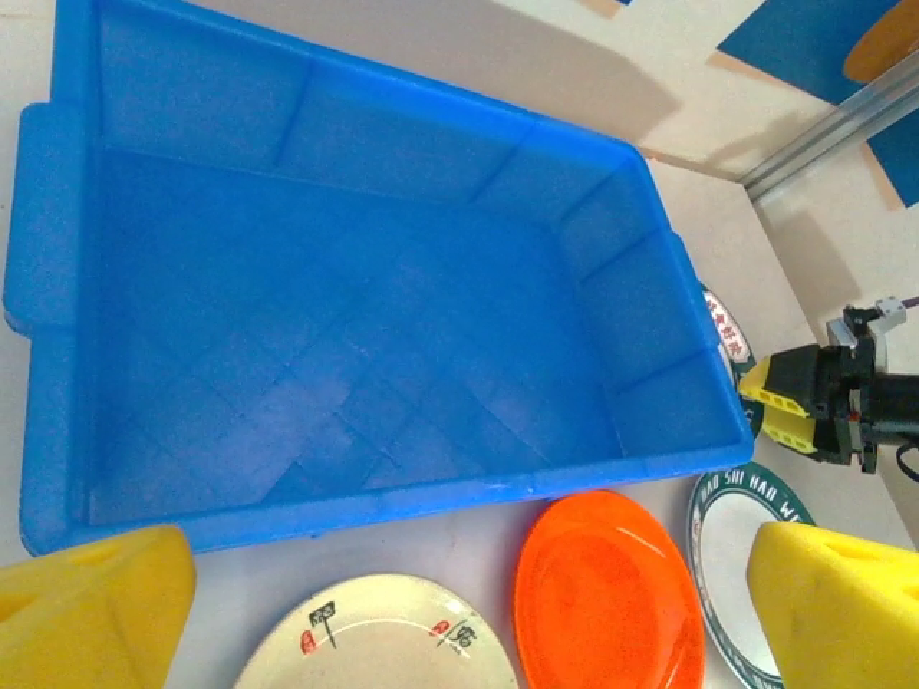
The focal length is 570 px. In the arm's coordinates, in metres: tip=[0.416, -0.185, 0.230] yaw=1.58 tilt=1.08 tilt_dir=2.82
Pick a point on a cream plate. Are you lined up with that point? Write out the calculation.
Cream plate: pixel (378, 630)
Where the gripper would land, going straight down: (222, 632)
Offset right in the picture: about 0.075 m
Offset up in the picture: about 0.003 m
Picture right, in the arm's axes = (cos(yaw), sin(yaw)) = (cos(1.58), sin(1.58)) = (-0.009, 1.000)
Picture up, in the arm's axes = (-sin(yaw), cos(yaw)) = (-1.000, -0.009)
Move = offset right * picture right + offset up * picture up = 0.075 * (-0.009, 1.000) + 0.003 * (-1.000, -0.009) = (-0.004, 0.075) m
New position = tip + move = (0.416, -0.185) + (-0.004, 0.075) = (0.412, -0.110) m
Distance to move = sqrt((-0.004)^2 + 0.075^2) = 0.075 m
Lined up (within 0.02 m)? 0.075 >= 0.02, so no
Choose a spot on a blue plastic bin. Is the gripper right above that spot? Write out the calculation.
Blue plastic bin: pixel (326, 290)
Where the gripper would land, going straight down: (222, 632)
Offset right in the picture: about 0.021 m
Offset up in the picture: about 0.185 m
Picture right, in the arm's axes = (cos(yaw), sin(yaw)) = (cos(1.58), sin(1.58)) = (-0.009, 1.000)
Picture up, in the arm's axes = (-sin(yaw), cos(yaw)) = (-1.000, -0.009)
Move = offset right * picture right + offset up * picture up = 0.021 * (-0.009, 1.000) + 0.185 * (-1.000, -0.009) = (-0.185, 0.019) m
New position = tip + move = (0.416, -0.185) + (-0.185, 0.019) = (0.231, -0.166) m
Distance to move = sqrt((-0.185)^2 + 0.019^2) = 0.186 m
Lined up (within 0.02 m)? 0.186 >= 0.02, so no
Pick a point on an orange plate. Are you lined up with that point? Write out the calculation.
Orange plate: pixel (608, 613)
Where the gripper would land, going straight down: (222, 632)
Offset right in the picture: about 0.227 m
Offset up in the picture: about 0.018 m
Picture right, in the arm's axes = (cos(yaw), sin(yaw)) = (cos(1.58), sin(1.58)) = (-0.009, 1.000)
Picture up, in the arm's axes = (-sin(yaw), cos(yaw)) = (-1.000, -0.009)
Move = offset right * picture right + offset up * picture up = 0.227 * (-0.009, 1.000) + 0.018 * (-1.000, -0.009) = (-0.020, 0.227) m
New position = tip + move = (0.416, -0.185) + (-0.020, 0.227) = (0.396, 0.042) m
Distance to move = sqrt((-0.020)^2 + 0.227^2) = 0.228 m
Lined up (within 0.02 m)? 0.228 >= 0.02, so no
